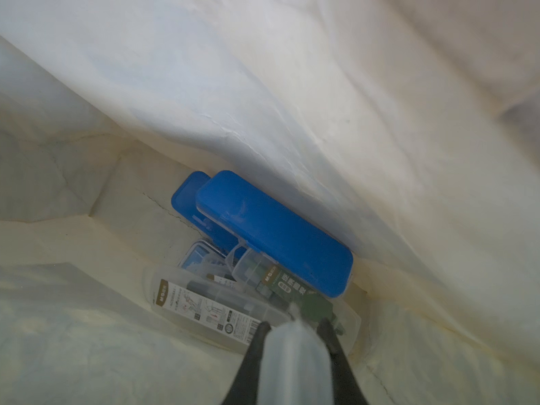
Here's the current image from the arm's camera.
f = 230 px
How wide is the blue case @ (276,232), for grasping purposes in m? Tell me briefly.

To fit around the blue case @ (276,232), the fingers should spread 0.046 m.

Before I go further, how long is the blue case @ (276,232) in m? Tell me briefly.

Tip to tip, the blue case @ (276,232) measures about 0.158 m.

What's the z-distance of the blue case @ (276,232) from the camera in m? Tell me briefly.

The blue case @ (276,232) is at a depth of 0.212 m.

